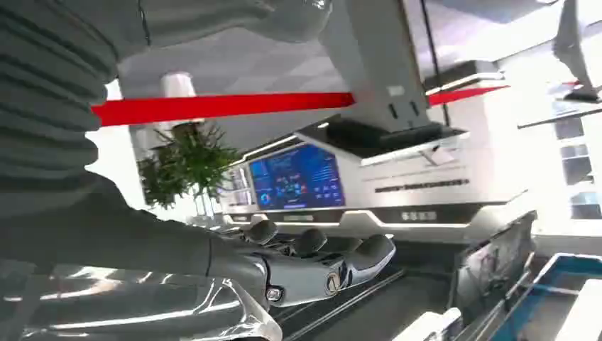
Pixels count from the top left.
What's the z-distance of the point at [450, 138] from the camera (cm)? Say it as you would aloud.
Ninety-four centimetres.
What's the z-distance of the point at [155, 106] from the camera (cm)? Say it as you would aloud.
Sixty-three centimetres.
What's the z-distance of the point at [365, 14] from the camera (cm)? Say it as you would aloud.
Ninety-one centimetres.
